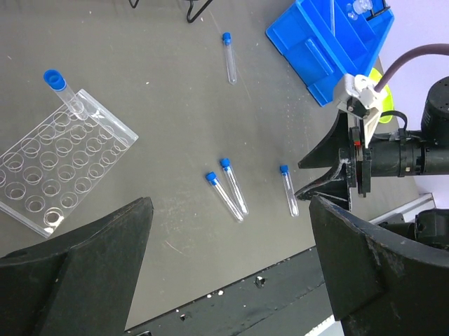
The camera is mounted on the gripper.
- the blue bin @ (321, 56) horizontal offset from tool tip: Right: 6.3 in.
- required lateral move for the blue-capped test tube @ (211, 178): Left.
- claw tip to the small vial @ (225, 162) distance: 9.6 in.
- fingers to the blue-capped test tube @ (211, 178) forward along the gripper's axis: 5.9 in.
